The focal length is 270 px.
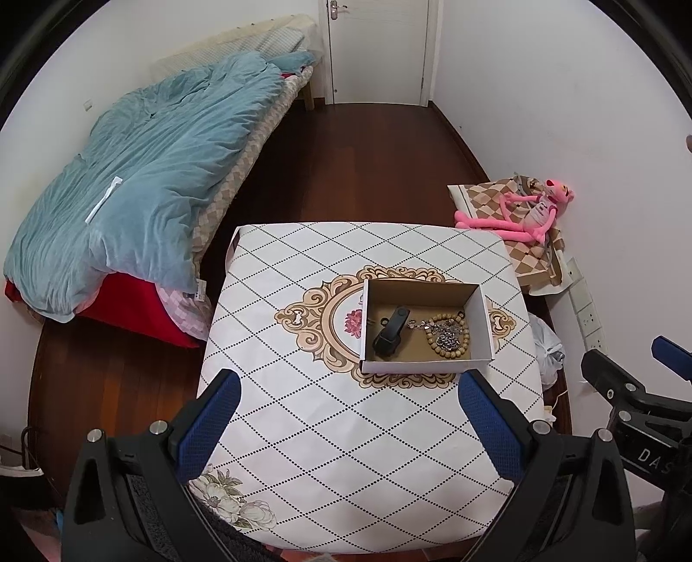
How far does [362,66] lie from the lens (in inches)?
64.62

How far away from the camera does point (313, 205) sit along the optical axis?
1.234m

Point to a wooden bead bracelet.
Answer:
(450, 337)

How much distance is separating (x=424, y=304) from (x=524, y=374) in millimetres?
218

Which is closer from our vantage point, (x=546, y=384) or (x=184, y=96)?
(x=546, y=384)

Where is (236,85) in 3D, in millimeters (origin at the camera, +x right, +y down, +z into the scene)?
(-525, -983, 879)

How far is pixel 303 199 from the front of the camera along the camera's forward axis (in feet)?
4.140

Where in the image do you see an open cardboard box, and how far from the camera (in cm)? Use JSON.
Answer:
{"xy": [482, 318], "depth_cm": 35.5}

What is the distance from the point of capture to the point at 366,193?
1.275 meters

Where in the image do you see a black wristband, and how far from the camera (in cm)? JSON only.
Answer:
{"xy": [390, 332], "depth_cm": 36.1}

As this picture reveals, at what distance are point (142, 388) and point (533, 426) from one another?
1192 millimetres

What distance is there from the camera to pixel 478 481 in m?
0.285

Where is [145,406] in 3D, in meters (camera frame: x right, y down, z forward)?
(-0.799, 0.442, 0.749)

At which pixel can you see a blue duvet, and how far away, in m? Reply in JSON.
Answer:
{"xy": [143, 173], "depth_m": 0.422}

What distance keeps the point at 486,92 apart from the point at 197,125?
1428mm

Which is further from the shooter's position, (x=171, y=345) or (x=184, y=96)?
(x=184, y=96)

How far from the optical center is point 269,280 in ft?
1.544

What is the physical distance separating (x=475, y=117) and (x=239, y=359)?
172.5 cm

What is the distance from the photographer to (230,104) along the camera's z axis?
70.9 centimetres

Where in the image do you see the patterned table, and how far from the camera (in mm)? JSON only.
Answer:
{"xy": [346, 432], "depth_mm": 338}

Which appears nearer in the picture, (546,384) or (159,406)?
(546,384)

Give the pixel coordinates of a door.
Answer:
(376, 48)

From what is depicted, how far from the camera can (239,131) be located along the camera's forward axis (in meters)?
0.675
